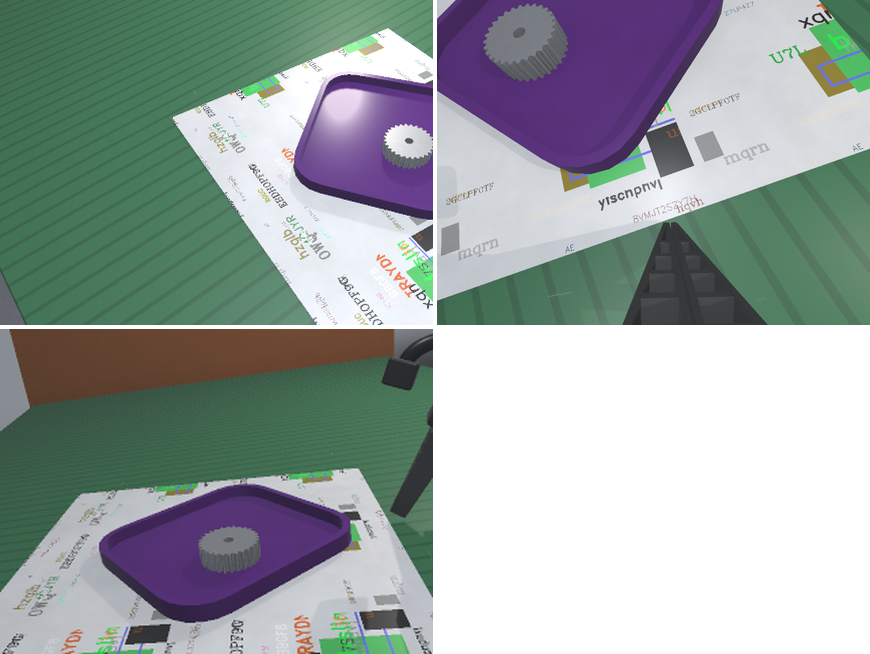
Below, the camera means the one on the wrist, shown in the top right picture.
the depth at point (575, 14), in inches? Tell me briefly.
In this image, the depth of point (575, 14) is roughly 7.1 in.

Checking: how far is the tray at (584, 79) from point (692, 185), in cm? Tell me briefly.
The Euclidean distance from the tray at (584, 79) to point (692, 185) measures 10.7 cm.

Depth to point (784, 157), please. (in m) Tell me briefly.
Point (784, 157) is at a depth of 0.127 m.

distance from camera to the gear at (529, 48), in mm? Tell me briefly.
Measured from the camera, the gear at (529, 48) is 151 mm away.

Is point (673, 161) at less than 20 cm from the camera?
Yes.

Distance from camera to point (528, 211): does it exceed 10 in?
No.

